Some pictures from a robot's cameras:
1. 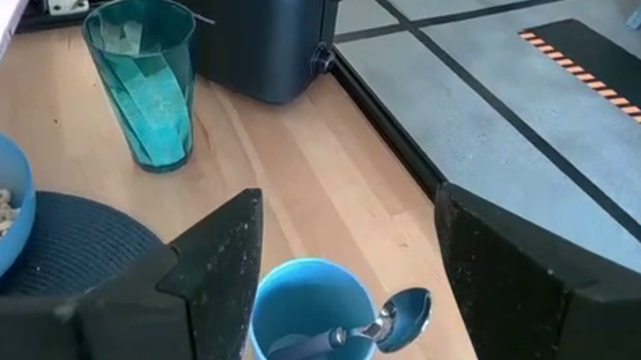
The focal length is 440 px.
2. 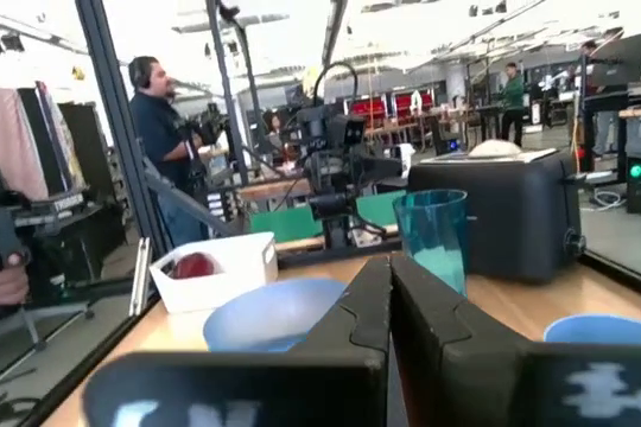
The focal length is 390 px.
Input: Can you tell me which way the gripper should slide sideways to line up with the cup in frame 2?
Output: right
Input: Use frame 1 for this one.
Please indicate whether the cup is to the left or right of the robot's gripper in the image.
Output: left
